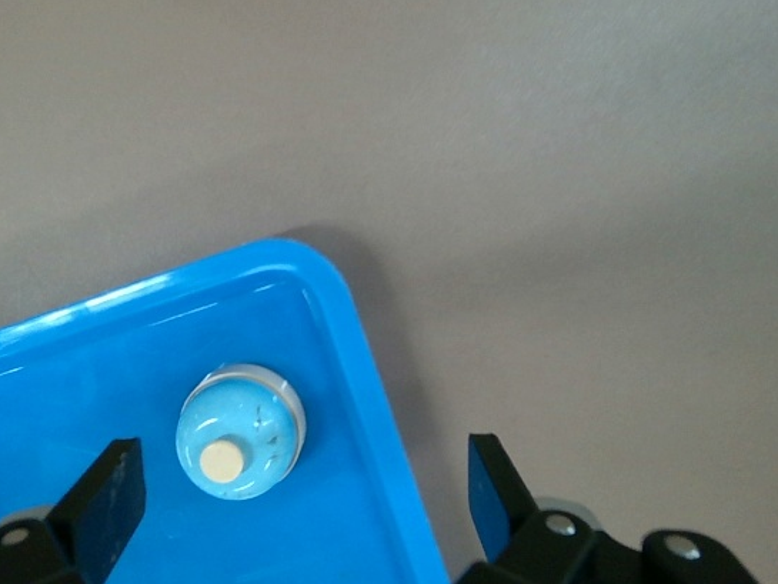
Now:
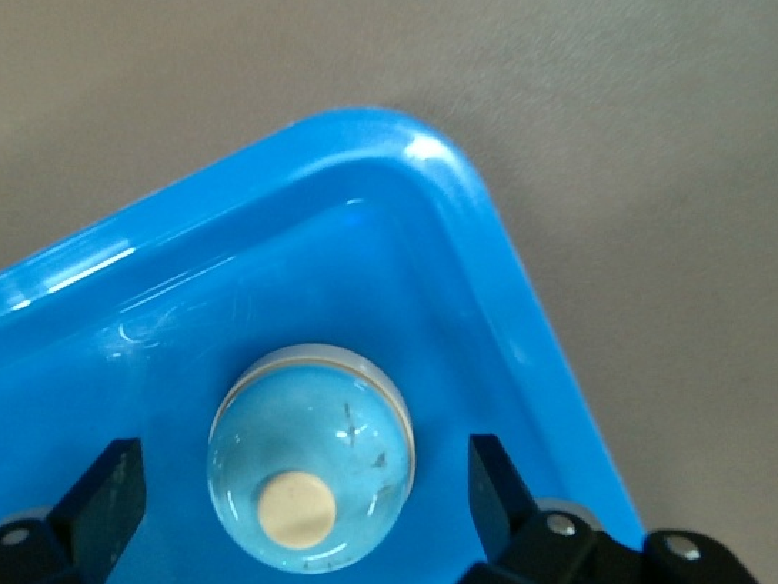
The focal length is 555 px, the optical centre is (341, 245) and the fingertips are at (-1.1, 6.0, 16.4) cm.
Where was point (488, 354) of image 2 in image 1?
[348, 390]
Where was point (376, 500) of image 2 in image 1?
[270, 461]
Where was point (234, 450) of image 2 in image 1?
[192, 425]
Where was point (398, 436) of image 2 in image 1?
[289, 427]
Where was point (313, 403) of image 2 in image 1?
[239, 403]
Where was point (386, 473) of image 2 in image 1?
[276, 447]
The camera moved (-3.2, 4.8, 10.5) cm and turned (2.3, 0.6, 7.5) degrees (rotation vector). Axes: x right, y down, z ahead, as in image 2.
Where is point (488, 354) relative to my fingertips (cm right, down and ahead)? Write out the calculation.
Same point in image 1: (348, 390)
Lens distortion: small
Without the rotation = (348, 390) rotated by (-2.3, -0.6, -7.5) degrees = (363, 412)
Parallax in x = 363 - 488 = -125 px
Pixels from centre = 363 - 341 = 22 px
Depth = (focal length * move right - pixels from centre * move ahead) / parallax = (555 * (-3.2) - 22 * 10.5) / (-125) = (-1776 - 231) / (-125) = -2007 / (-125) = 16.1 cm
Right of the camera = (x - centre x) * depth / focal length = (488 - 341) * 16.1 / 555 = 4.3 cm
Down from the camera = (y - centre y) * depth / focal length = (354 - 245) * 16.1 / 555 = 3.2 cm
Offset = (right, down, depth) - fingertips = (4.3, 3.2, 16.1) - (-1.1, 6.0, 16.4) = (5.4, -2.8, -0.3) cm
Is that point where the fingertips would close? no
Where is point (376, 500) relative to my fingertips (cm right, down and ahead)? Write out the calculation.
Same point in image 1: (270, 461)
Lens distortion: small
Without the rotation = (270, 461) rotated by (-2.3, -0.6, -7.5) degrees = (294, 495)
Parallax in x = 294 - 376 = -82 px
Pixels from centre = 294 - 341 = -47 px
Depth = (focal length * move right - pixels from centre * move ahead) / parallax = (555 * (-3.2) - (-47) * 10.5) / (-82) = (-1776 - (-493.5)) / (-82) = -1282.5 / (-82) = 15.6 cm
Right of the camera = (x - centre x) * depth / focal length = (376 - 341) * 15.6 / 555 = 1.0 cm
Down from the camera = (y - centre y) * depth / focal length = (500 - 245) * 15.6 / 555 = 7.2 cm
Offset = (right, down, depth) - fingertips = (1.0, 7.2, 15.6) - (-1.1, 6.0, 16.4) = (2.1, 1.2, -0.8) cm
Is that point where the fingertips would close? maybe
